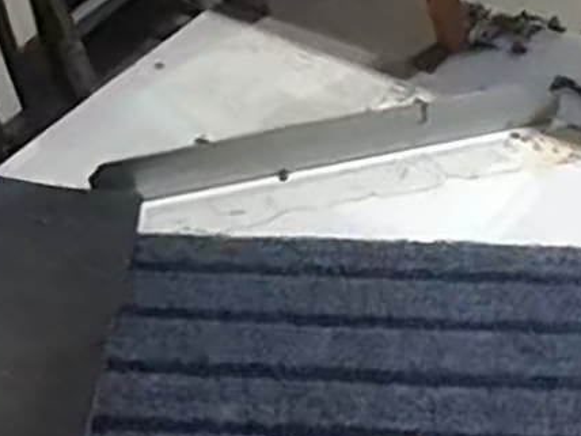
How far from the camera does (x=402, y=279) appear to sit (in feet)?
1.75

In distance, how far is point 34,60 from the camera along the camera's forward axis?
3.853ft

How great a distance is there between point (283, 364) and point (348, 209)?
0.13m

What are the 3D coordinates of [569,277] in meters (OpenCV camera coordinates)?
(0.165, 0.035, 0.515)

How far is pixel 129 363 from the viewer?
509 mm

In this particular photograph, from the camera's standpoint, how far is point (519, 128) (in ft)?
2.00

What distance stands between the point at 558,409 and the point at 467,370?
53 millimetres

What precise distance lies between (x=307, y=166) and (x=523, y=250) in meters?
0.16

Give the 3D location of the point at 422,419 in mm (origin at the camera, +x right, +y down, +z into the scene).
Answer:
(69, 104, 464)

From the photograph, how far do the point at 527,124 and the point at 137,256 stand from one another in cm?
27.5

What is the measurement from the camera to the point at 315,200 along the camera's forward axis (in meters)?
0.59

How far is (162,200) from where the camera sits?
1.950 feet

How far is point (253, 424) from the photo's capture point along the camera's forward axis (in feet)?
1.56

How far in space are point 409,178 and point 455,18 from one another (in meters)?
0.18

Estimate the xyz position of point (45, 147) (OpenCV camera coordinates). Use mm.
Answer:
(-170, -51, 665)

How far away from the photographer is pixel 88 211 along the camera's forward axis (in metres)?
0.57

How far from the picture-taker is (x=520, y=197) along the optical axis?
0.56 metres
